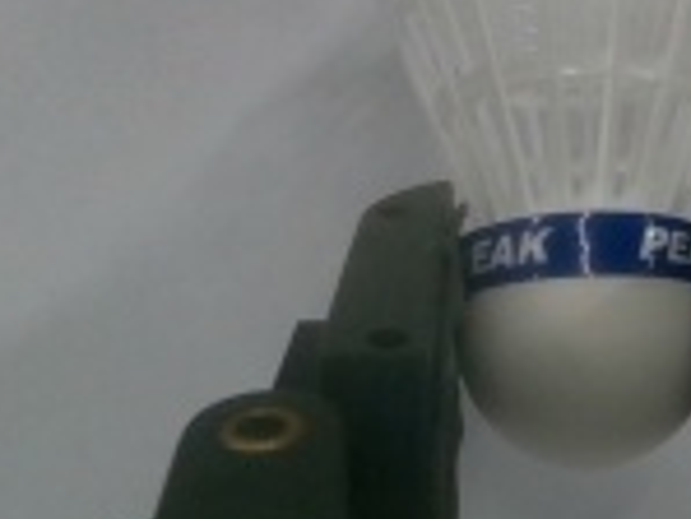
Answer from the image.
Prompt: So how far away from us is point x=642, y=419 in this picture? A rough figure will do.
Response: Roughly 9 centimeters.

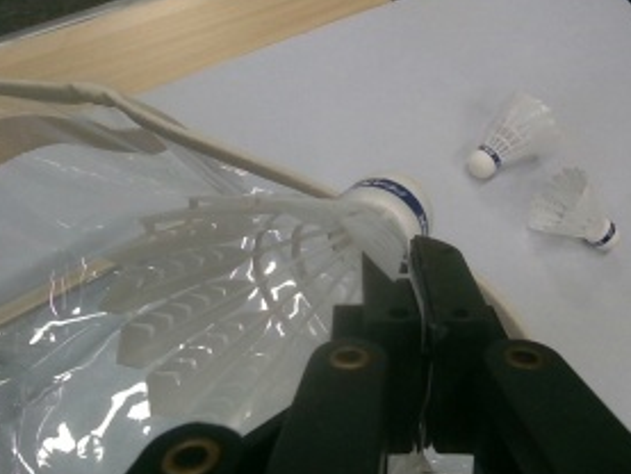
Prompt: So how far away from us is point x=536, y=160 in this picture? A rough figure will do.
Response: Roughly 46 centimeters.

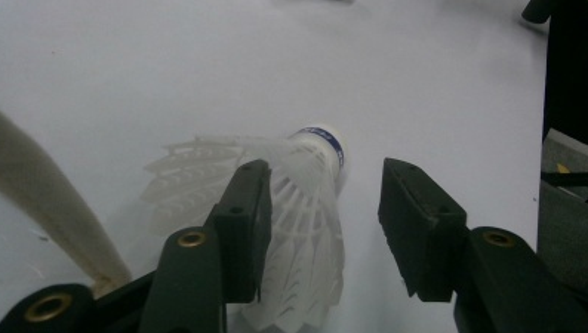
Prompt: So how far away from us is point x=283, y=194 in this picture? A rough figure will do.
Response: Roughly 12 centimeters.

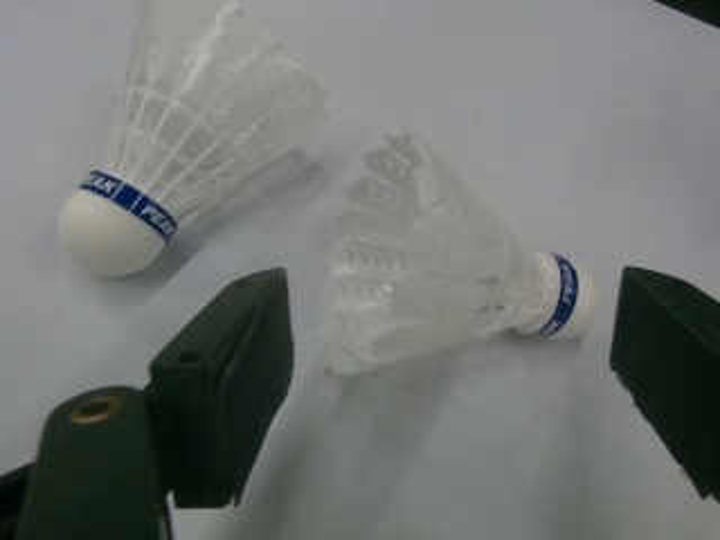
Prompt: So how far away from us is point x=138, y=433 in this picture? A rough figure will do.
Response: Roughly 6 centimeters.

